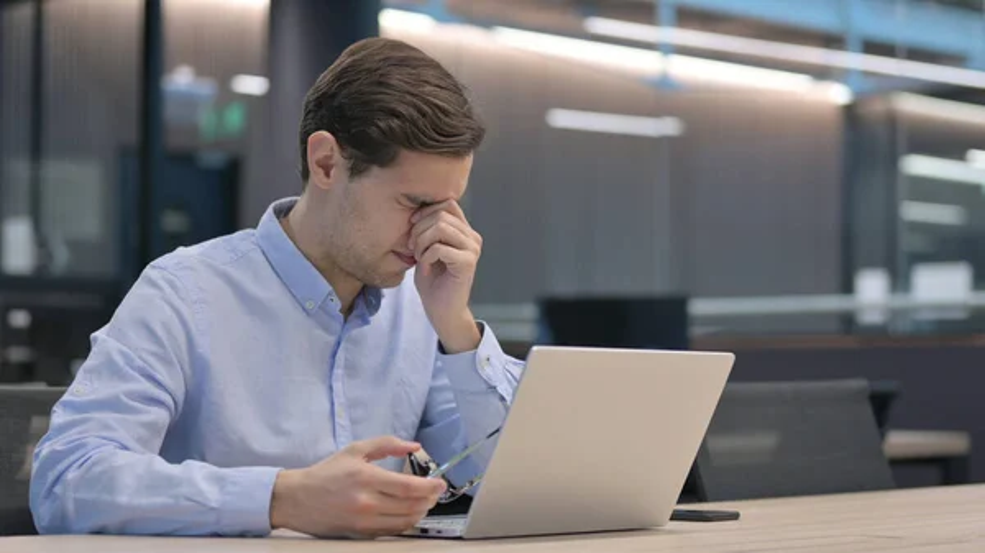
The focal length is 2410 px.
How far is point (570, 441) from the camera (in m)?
2.653
